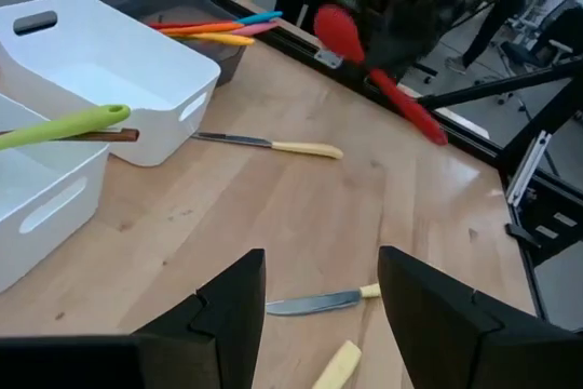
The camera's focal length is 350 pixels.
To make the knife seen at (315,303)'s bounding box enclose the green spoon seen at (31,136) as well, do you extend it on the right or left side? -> left
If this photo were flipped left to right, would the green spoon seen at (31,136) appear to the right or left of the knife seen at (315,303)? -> right
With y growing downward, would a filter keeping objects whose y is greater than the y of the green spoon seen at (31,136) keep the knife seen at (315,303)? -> yes
